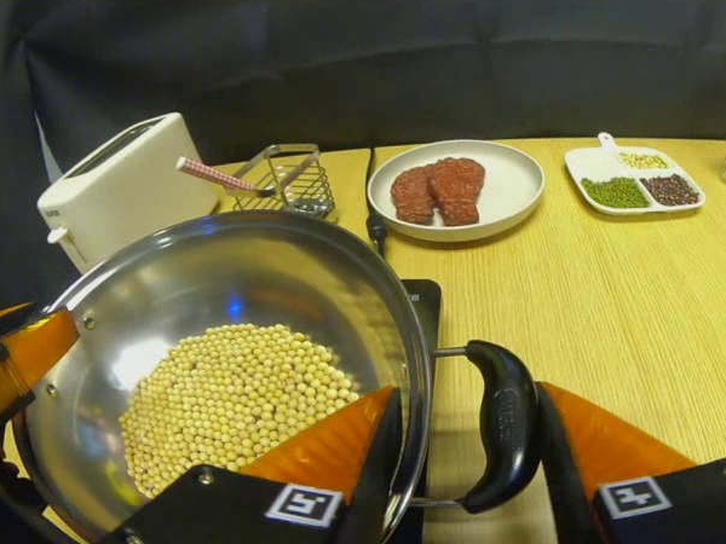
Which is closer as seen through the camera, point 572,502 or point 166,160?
point 572,502

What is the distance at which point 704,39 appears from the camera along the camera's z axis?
11.95 inches

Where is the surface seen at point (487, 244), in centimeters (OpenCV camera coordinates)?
(12.5, -3.0, 37.5)

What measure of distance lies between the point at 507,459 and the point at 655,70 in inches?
24.58

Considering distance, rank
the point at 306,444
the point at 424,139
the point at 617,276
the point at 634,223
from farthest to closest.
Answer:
the point at 424,139
the point at 634,223
the point at 617,276
the point at 306,444

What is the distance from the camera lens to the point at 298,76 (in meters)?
0.539

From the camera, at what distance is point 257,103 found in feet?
1.925

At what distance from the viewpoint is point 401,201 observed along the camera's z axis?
42.7 cm

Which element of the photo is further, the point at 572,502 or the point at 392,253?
the point at 392,253

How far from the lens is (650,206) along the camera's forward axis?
334 millimetres

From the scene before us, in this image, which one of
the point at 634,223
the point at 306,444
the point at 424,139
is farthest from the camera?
the point at 424,139

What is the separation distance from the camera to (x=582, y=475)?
7.3cm

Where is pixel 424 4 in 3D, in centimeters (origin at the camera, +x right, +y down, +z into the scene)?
(6.0, -41.8, 41.3)

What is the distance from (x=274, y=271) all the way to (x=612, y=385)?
0.250m

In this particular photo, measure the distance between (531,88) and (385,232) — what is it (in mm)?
344

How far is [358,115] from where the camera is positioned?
57.1 centimetres

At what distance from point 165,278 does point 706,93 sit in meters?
0.754

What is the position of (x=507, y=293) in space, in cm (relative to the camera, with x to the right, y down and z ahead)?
(12.6, 2.3, 32.4)

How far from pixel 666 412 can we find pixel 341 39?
632 millimetres

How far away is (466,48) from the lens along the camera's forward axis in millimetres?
452

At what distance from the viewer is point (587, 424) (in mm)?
96
